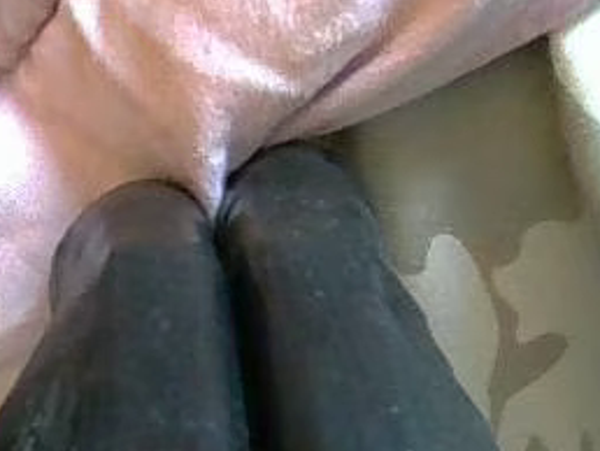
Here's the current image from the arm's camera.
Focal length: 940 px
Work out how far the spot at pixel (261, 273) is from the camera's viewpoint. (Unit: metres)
0.073 m
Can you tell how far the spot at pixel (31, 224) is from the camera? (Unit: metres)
0.097 m
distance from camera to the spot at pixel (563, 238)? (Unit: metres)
0.095 m
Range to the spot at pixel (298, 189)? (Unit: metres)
0.084 m
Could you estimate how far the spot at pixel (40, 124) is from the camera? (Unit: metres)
0.097 m
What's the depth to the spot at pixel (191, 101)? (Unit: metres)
0.083 m
